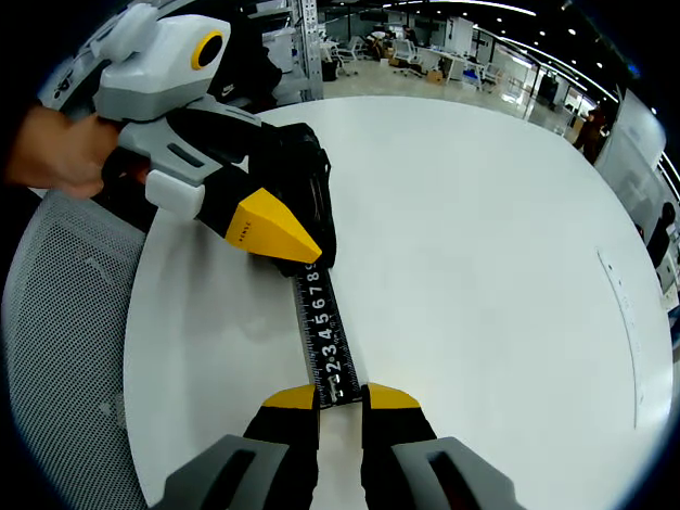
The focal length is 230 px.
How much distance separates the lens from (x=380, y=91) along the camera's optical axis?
2.531 m

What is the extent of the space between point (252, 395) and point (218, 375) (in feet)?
0.093

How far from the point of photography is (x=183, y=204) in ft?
0.308

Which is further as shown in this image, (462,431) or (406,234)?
(406,234)

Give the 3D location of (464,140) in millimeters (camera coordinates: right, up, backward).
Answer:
(196, 186, -294)

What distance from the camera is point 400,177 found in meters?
0.230

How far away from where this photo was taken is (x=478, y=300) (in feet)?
0.466

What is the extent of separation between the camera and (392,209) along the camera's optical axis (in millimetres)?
199

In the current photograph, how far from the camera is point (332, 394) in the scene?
0.315 feet

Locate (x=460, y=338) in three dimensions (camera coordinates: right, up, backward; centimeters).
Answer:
(7.9, -5.3, -12.8)

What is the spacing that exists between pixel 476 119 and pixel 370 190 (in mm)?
372

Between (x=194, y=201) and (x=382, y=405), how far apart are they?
0.126m

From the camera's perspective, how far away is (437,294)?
0.483ft

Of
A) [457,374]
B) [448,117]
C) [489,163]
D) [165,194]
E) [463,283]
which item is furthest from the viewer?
[448,117]

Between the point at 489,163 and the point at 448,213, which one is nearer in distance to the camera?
the point at 448,213

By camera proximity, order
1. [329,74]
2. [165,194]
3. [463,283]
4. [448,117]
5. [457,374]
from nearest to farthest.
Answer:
[165,194] < [457,374] < [463,283] < [448,117] < [329,74]

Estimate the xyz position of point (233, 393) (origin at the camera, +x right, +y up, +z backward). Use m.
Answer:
(-0.069, -0.087, -0.116)

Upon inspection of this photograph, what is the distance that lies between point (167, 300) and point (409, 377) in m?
0.200

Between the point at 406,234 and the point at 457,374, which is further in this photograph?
the point at 406,234

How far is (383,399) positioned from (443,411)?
5.8 centimetres

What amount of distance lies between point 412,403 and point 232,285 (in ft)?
0.480

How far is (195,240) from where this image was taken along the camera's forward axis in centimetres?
19.5

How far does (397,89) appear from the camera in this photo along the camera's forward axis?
2.607m
